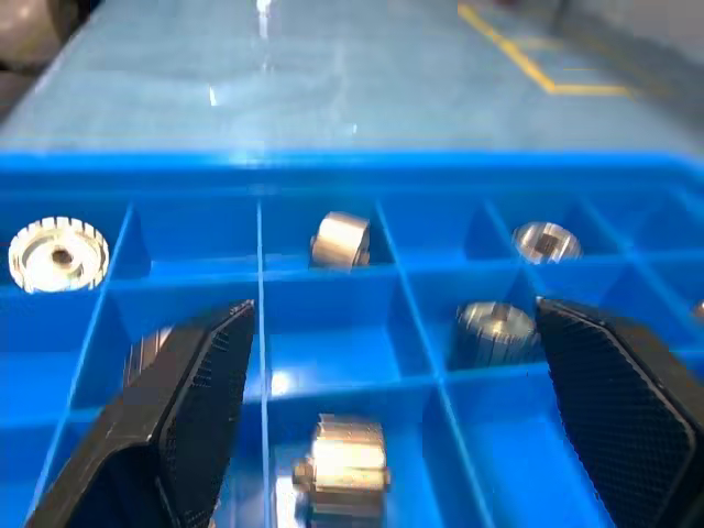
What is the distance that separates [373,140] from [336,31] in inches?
11.28

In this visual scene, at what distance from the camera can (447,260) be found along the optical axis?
0.232 metres

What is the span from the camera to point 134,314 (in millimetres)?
165

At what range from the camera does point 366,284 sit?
0.178 meters

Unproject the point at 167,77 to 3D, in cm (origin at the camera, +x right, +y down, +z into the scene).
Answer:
(-16.6, -17.5, 40.3)

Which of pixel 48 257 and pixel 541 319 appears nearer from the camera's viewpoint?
pixel 541 319

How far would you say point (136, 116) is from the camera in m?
0.344

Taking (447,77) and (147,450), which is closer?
(147,450)

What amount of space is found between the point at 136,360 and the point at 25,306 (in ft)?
0.175

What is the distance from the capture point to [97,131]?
12.68 inches

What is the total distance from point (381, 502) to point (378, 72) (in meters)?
0.436

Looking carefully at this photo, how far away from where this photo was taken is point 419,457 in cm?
15.4

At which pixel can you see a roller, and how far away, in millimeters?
[343, 459], 131 millimeters

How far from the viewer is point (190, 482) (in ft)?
0.215

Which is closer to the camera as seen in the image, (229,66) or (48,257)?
(48,257)

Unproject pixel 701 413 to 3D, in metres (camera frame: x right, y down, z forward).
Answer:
(0.049, 0.021, 0.060)

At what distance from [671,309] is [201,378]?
189 millimetres

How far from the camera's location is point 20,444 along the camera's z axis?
12.5 cm
